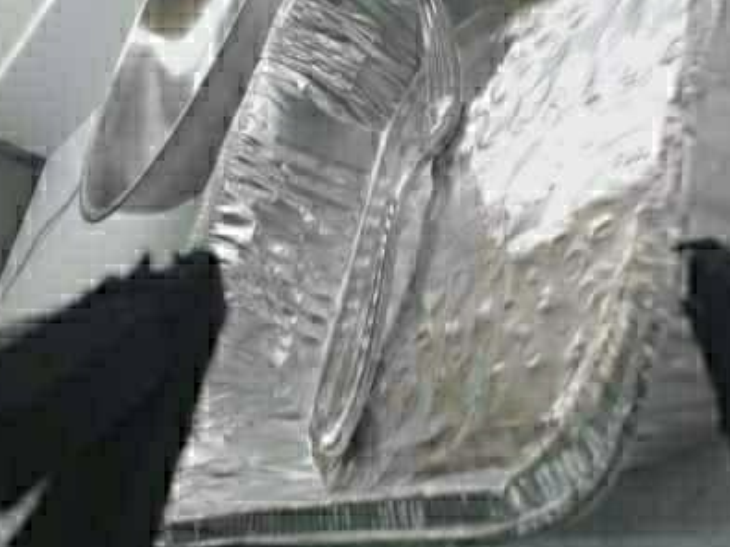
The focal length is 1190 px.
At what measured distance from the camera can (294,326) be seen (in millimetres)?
502

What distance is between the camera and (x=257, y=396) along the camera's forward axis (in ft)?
1.567

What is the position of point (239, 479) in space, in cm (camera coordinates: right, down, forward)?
(-4.5, 7.4, 43.9)

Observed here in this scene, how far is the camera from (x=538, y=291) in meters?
0.380

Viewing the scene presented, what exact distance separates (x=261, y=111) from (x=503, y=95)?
0.381ft

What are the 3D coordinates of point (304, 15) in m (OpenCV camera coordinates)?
(-0.027, -0.115, 0.530)

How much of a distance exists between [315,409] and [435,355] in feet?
0.221

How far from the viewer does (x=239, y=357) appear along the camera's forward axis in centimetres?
48.5

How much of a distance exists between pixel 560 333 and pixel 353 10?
0.752 feet

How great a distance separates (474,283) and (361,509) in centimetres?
14.7

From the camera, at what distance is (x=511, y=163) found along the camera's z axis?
1.414 feet

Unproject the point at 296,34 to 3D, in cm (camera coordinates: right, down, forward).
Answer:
(-3.0, -10.7, 52.9)

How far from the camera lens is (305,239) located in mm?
518

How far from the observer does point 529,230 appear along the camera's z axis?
0.400 meters

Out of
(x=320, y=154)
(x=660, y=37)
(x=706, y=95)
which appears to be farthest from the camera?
(x=320, y=154)

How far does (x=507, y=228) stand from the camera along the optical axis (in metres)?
0.415

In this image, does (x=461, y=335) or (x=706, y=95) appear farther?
(x=461, y=335)

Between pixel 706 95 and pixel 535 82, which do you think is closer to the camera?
pixel 706 95

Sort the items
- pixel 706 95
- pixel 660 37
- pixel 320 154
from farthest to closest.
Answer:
pixel 320 154
pixel 660 37
pixel 706 95

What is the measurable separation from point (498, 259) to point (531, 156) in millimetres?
40

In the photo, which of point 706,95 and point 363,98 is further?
point 363,98

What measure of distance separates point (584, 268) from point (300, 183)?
0.192 m

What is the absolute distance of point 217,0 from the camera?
2.705 ft
